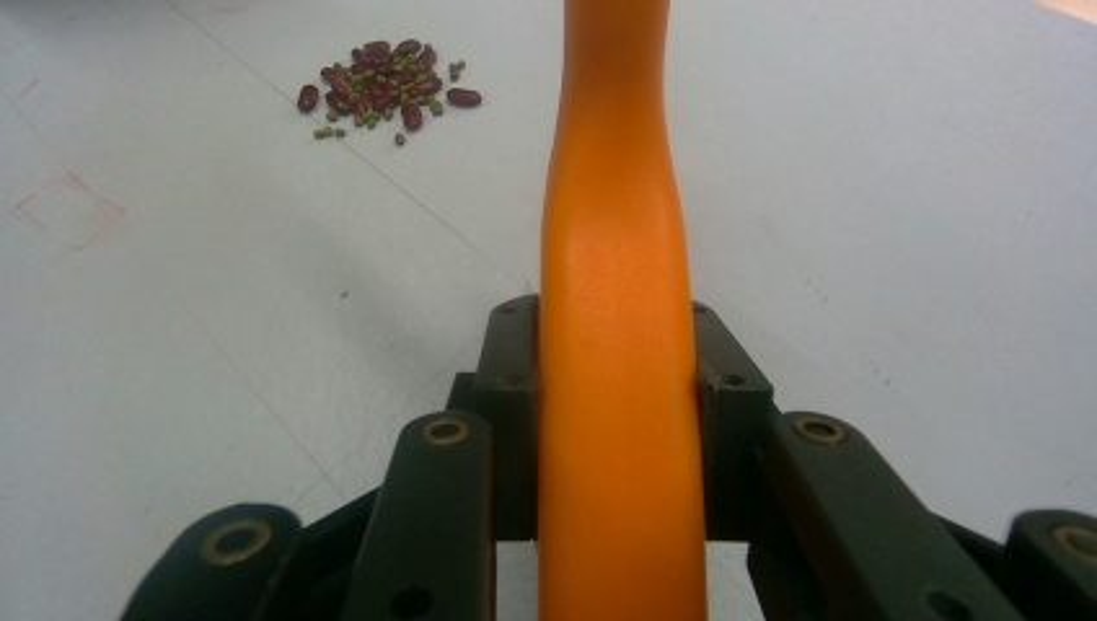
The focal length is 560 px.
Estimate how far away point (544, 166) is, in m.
0.24
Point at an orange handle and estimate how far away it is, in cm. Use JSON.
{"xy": [622, 500], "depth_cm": 7.4}
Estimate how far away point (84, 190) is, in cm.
23.9
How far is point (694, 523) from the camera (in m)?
0.07
